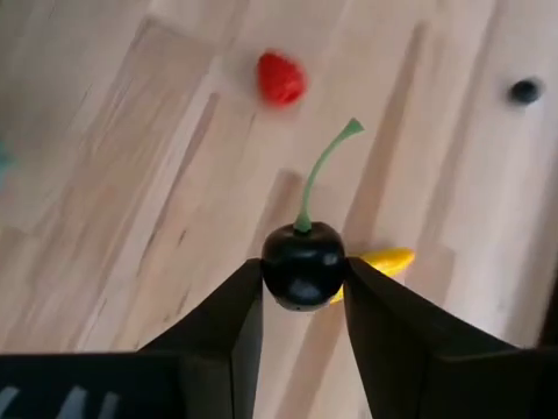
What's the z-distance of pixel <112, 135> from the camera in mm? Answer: It's roughly 174 millimeters from the lens.
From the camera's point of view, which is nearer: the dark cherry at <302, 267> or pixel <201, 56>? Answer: Closer: the dark cherry at <302, 267>
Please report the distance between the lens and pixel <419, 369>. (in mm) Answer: About 61 millimeters.
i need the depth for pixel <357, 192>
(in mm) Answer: 203 millimeters, roughly.
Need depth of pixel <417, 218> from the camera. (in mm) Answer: Around 211 millimeters.
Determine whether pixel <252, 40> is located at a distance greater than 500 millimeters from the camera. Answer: no
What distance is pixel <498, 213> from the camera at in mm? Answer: The depth is 224 millimeters.
